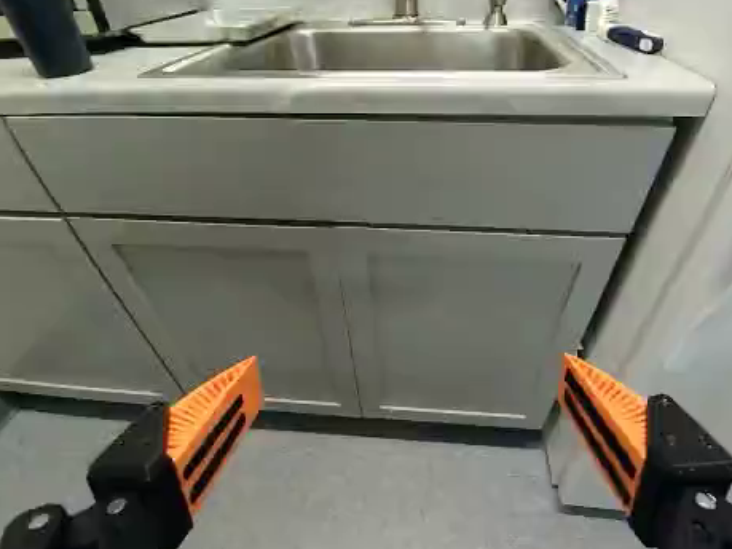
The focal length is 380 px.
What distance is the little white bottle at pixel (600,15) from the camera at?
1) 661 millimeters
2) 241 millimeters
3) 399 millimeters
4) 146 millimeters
1) 661 millimeters
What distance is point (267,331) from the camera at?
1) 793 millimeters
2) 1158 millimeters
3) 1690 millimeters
1) 793 millimeters
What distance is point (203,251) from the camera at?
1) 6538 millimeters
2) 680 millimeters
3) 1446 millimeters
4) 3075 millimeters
2) 680 millimeters
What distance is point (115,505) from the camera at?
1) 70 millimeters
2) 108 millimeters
2) 108 millimeters
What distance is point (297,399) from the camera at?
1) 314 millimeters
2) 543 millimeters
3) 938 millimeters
3) 938 millimeters
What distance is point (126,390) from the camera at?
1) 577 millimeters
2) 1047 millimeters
2) 1047 millimeters
